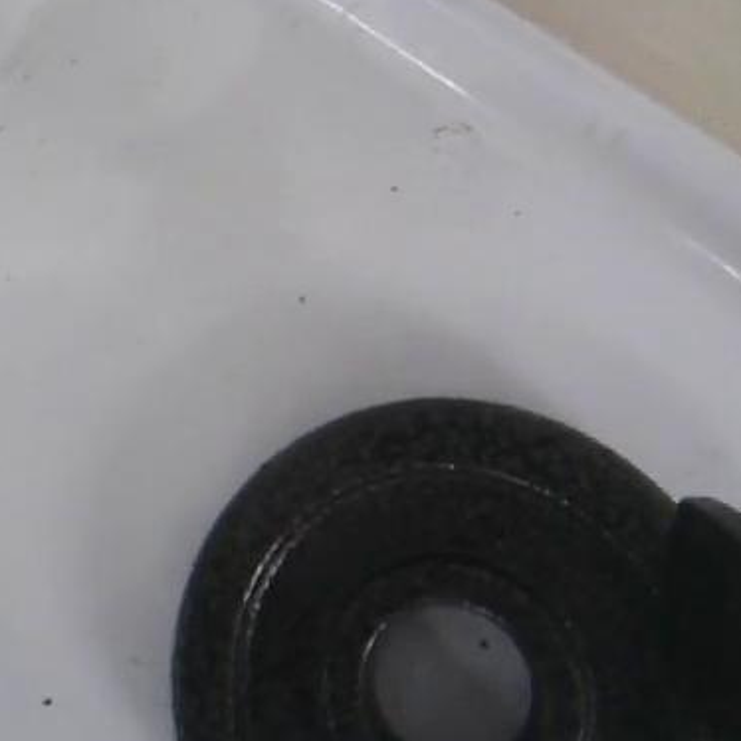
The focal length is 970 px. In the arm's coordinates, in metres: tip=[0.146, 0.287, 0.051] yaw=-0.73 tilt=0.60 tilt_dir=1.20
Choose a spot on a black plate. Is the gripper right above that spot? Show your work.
Black plate: at (300, 601)
Where the gripper would land: (341, 573)
Gap right in the image ≈ -0.007 m
Gap up in the image ≈ -0.005 m
Image right, in the arm's axes = (cos(yaw), sin(yaw)) = (cos(-0.73), sin(-0.73)) = (0.745, -0.667)
Image up, in the arm's axes = (-sin(yaw), cos(yaw)) = (0.667, 0.745)
Move = gap right × image right + gap up × image up = -0.007 × (0.745, -0.667) + (-0.005) × (0.667, 0.745) = (-0.009, 0.001) m
Goal = tip + move = (0.146, 0.287) + (-0.009, 0.001) = (0.137, 0.288) m
Length of the move = √((-0.009)² + 0.001²) = 0.009 m
Lined up (within 0.02 m)? 0.009 < 0.02, so yes
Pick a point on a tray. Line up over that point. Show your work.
Tray: at (42, 185)
Where the gripper would land: (341, 573)
Gap right in the image ≈ -0.064 m
Gap up in the image ≈ 0.076 m
Image right, in the arm's axes = (cos(yaw), sin(yaw)) = (cos(-0.73), sin(-0.73)) = (0.745, -0.667)
Image up, in the arm's axes = (-sin(yaw), cos(yaw)) = (0.667, 0.745)
Move = gap right × image right + gap up × image up = -0.064 × (0.745, -0.667) + 0.076 × (0.667, 0.745) = (0.003, 0.099) m
Goal = tip + move = (0.146, 0.287) + (0.003, 0.099) = (0.149, 0.386) m
Length of the move = √(0.003² + 0.099²) = 0.099 m
Already lined up (within 0.02 m)? 0.099 ≥ 0.02, so no
